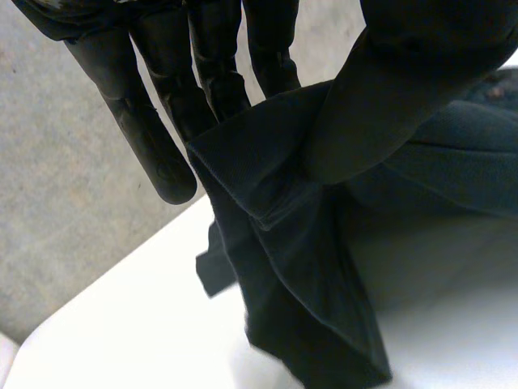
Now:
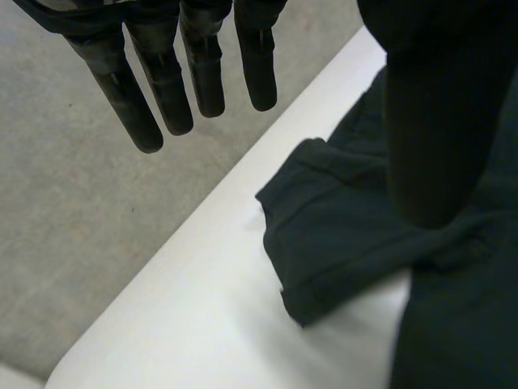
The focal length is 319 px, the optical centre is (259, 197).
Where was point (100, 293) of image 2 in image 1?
[92, 264]
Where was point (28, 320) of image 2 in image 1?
[15, 278]
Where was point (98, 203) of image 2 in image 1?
[106, 172]
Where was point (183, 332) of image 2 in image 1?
[167, 316]
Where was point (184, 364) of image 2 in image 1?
[163, 349]
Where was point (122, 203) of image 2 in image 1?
[130, 176]
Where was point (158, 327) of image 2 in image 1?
[142, 307]
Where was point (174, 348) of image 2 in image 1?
[155, 331]
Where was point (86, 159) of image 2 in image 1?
[101, 125]
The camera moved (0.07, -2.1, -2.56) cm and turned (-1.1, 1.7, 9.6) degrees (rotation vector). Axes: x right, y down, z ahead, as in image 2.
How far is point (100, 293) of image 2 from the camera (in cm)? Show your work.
In image 1: (92, 264)
Lens distortion: small
Without the rotation = (92, 264) rotated by (1.1, -1.7, -9.6) degrees = (94, 287)
Disparity in x = 94 − 100 = -6 px, too small to triangulate
Estimated depth ≈ 65.0 cm
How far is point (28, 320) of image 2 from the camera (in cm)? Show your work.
In image 1: (15, 278)
Lens distortion: small
Without the rotation = (15, 278) rotated by (1.1, -1.7, -9.6) degrees = (18, 314)
Disparity in x = 18 − 28 = -10 px
Pixels from centre = 18 − 259 = -241 px
Depth = (focal length × move right − pixels from centre × move ahead) ÷ disparity = (319 × 0.07 − (-241) × (-2.56)) ÷ (-10) = (22.33 − 616.96) ÷ (-10) = -594.63 ÷ (-10) = 59.5 cm
